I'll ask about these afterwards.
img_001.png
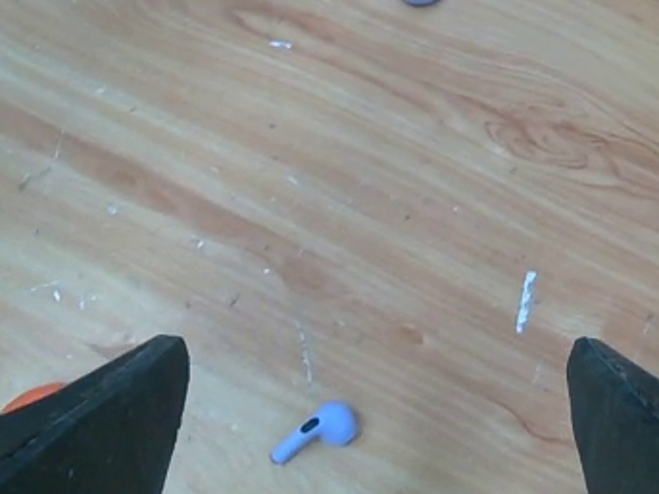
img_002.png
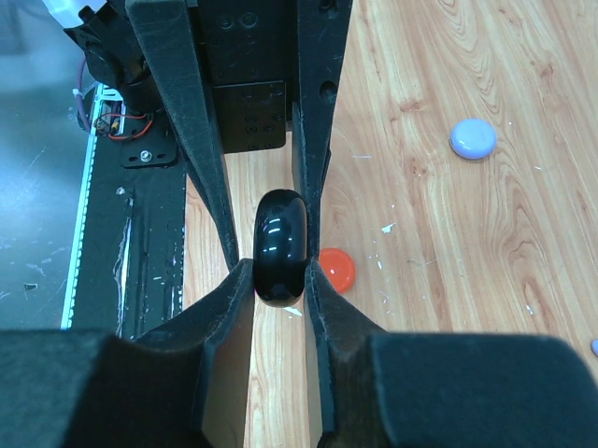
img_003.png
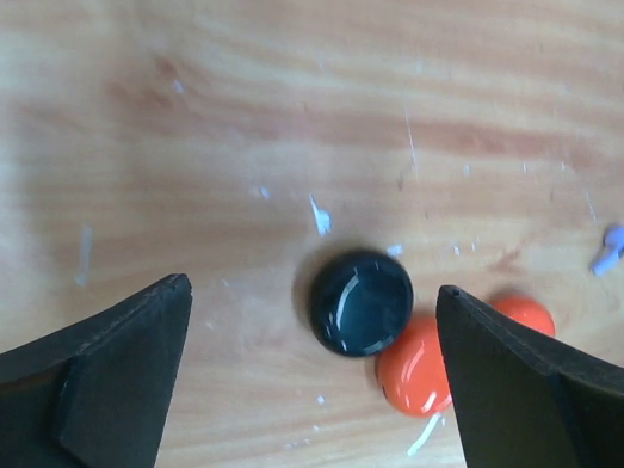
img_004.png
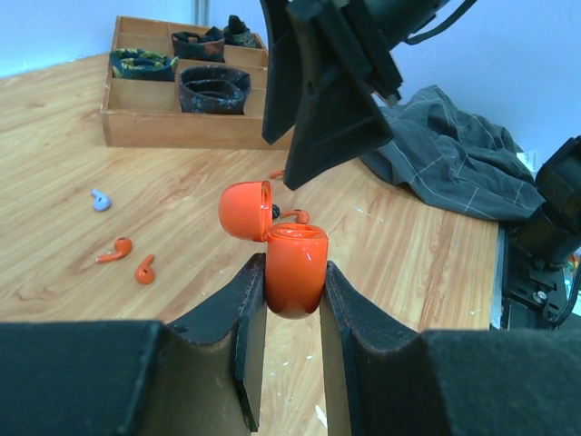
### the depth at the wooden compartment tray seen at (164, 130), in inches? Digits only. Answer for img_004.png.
17.5

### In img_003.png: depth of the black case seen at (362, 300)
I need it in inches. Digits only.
7.6

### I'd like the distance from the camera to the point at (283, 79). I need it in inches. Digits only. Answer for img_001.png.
13.1

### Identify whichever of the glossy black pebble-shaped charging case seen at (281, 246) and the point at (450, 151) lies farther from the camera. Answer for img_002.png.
point at (450, 151)

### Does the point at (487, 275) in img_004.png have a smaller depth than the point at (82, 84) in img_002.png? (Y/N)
Y

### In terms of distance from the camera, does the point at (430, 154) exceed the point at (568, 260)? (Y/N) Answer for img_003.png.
N

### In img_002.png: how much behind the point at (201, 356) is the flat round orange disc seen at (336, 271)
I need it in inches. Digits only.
11.9

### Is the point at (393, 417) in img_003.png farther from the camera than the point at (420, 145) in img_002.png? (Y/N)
N

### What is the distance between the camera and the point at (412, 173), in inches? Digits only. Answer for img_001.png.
12.4

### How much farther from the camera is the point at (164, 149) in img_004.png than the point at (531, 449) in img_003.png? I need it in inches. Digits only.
15.0

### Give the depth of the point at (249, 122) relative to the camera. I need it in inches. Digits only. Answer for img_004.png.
18.5

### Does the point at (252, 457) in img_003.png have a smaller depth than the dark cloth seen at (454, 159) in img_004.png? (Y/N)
Y

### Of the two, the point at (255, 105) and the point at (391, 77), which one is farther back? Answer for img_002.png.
point at (391, 77)

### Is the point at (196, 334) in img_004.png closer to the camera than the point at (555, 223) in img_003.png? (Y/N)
Y

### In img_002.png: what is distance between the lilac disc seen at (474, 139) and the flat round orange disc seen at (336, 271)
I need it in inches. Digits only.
8.7

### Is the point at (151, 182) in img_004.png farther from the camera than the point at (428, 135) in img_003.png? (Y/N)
Y

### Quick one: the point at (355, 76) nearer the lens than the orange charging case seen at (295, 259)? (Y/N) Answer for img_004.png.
N

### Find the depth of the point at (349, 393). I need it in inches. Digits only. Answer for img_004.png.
2.2

